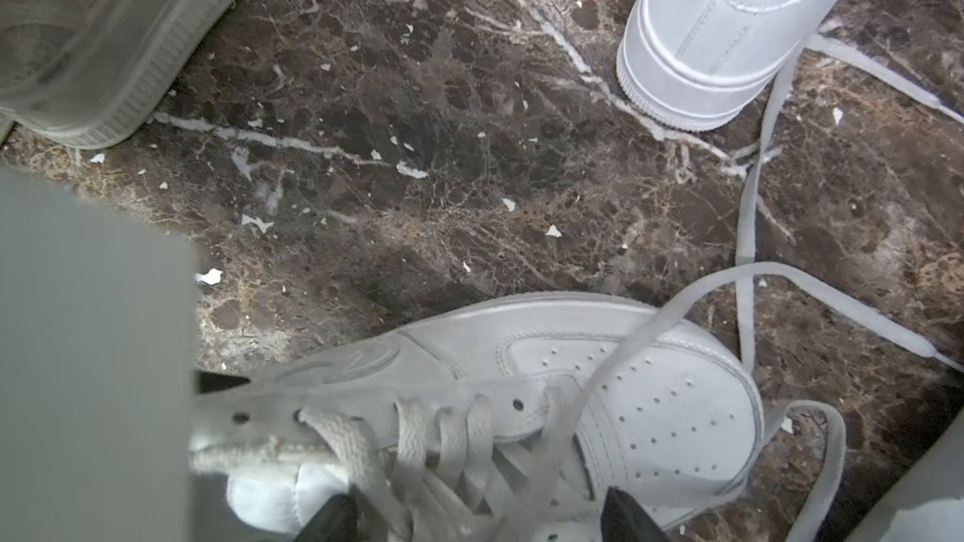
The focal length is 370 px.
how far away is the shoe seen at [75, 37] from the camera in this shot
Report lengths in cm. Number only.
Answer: 18.0
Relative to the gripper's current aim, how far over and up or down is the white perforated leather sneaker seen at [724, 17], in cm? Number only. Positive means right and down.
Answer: +9.2, -11.4
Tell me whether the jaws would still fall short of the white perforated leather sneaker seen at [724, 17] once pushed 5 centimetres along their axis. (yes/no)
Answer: yes
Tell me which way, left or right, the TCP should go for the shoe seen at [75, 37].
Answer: left
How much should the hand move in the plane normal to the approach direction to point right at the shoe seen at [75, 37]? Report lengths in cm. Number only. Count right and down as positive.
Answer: -19.5, -11.3
